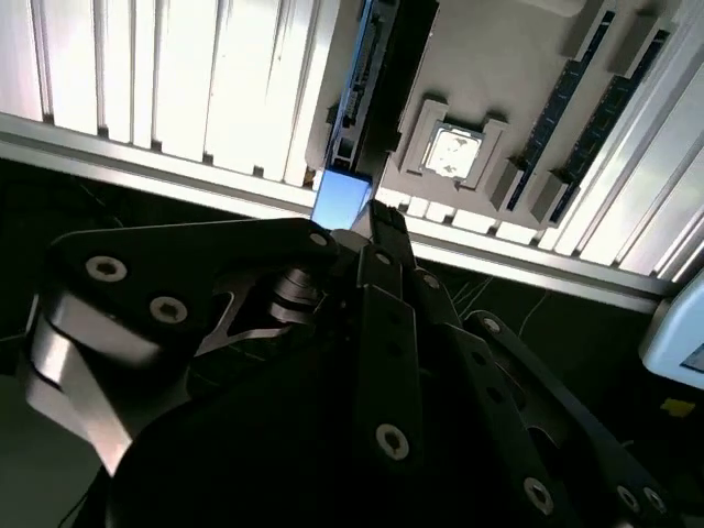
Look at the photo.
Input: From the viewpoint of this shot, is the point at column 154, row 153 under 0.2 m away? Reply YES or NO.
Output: NO
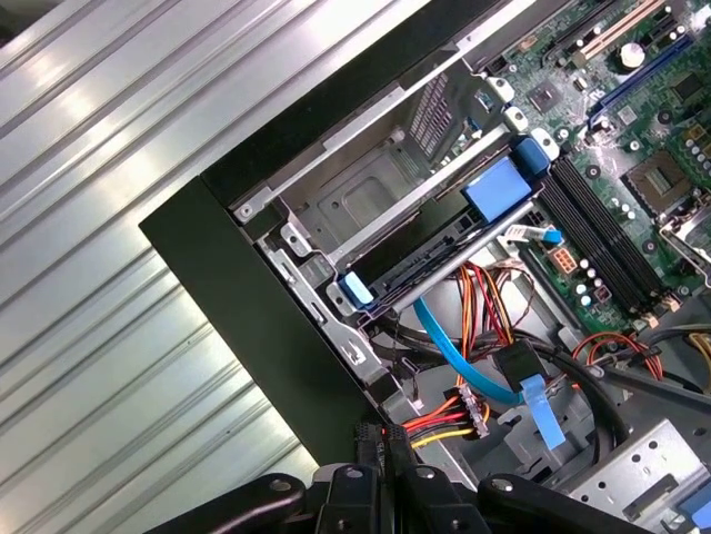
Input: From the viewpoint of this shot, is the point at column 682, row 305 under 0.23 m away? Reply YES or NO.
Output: NO
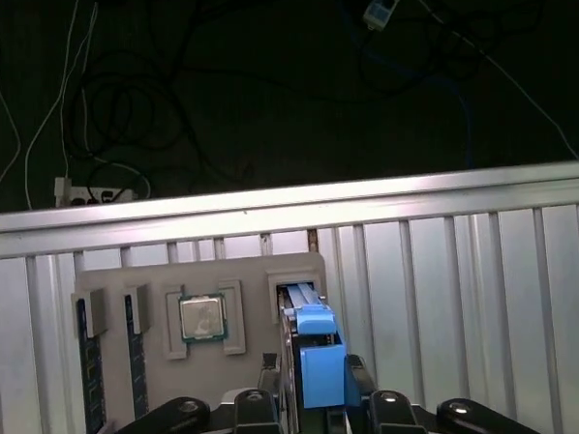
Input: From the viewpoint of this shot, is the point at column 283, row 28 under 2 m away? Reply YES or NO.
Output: YES
